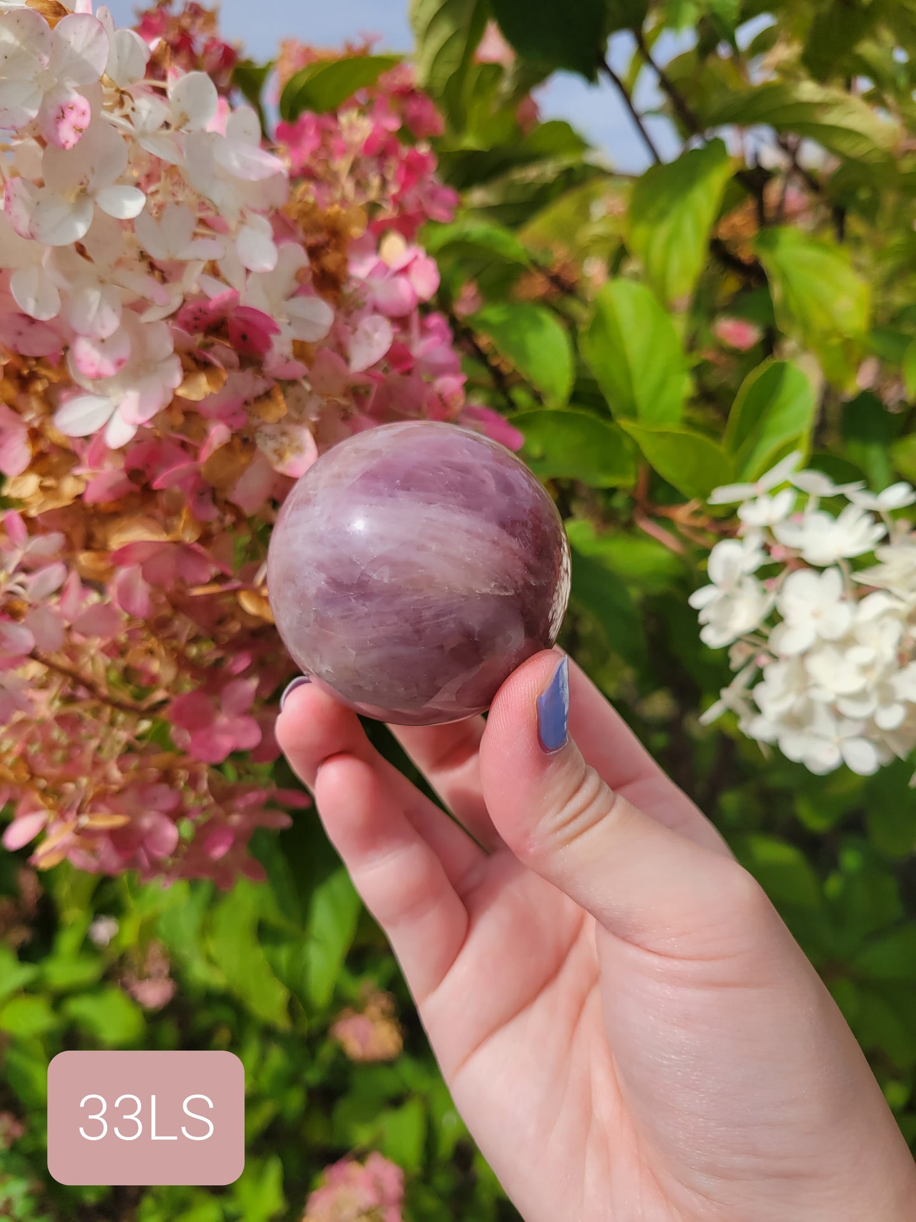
(1) Is the spot at pixel [366, 165] less than 20 centimetres out from the lens? Return a boolean.
Solution: false
(2) Compare the sunlit leaf at pixel [678, 217] with the spot at pixel [662, 902]: which one is closer to the camera?
Solution: spot at pixel [662, 902]
(3) The spot at pixel [333, 177] or the spot at pixel [162, 543]: which one is nearer the camera?
Solution: spot at pixel [162, 543]
(4) For the log: distance between the green leaf at pixel [812, 117] and the sunlit leaf at pixel [678, 217] in cm? Number only.
Solution: 7.9
(5) quick q: the green leaf at pixel [812, 117] under 30 centimetres from the cam? Return a boolean.
Solution: false
